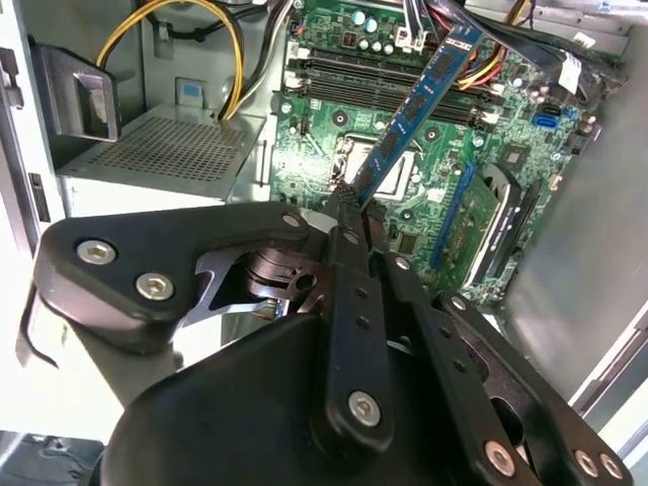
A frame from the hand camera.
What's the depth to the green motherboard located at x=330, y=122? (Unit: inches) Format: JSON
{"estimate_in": 12.5}
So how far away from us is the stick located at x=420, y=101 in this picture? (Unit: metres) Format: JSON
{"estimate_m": 0.149}
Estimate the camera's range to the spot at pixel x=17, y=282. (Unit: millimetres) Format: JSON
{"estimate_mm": 208}
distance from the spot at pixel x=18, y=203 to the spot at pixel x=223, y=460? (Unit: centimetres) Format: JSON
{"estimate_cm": 19.0}
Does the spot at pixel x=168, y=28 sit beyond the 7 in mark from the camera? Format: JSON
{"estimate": true}
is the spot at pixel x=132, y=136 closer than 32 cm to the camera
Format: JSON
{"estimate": true}
